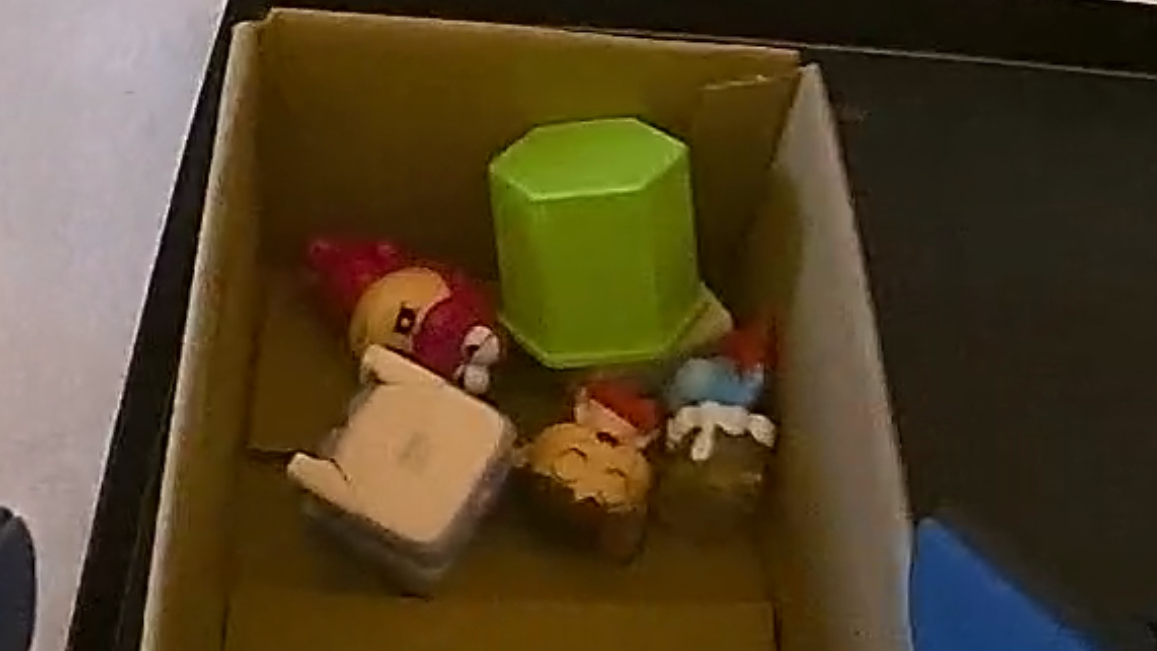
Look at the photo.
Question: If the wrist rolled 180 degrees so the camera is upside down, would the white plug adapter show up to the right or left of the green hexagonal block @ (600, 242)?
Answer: Right

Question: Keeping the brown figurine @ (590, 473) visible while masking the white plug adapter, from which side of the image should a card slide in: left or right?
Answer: Left

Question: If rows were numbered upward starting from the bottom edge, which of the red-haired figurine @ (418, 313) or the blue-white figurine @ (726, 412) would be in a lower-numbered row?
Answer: The blue-white figurine

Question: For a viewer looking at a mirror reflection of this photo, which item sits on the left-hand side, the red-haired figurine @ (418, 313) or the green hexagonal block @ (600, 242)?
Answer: The green hexagonal block

